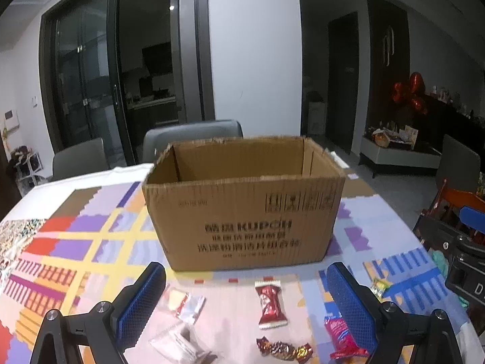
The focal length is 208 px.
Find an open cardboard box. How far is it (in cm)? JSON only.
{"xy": [245, 210], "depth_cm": 22.4}
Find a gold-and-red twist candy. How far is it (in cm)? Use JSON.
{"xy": [284, 350], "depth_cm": 17.9}
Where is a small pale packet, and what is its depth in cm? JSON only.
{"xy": [186, 302], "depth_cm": 23.9}
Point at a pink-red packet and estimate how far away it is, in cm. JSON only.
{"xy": [341, 338], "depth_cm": 17.2}
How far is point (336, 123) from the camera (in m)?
2.837
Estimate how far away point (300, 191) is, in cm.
21.3
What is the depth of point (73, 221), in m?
0.402
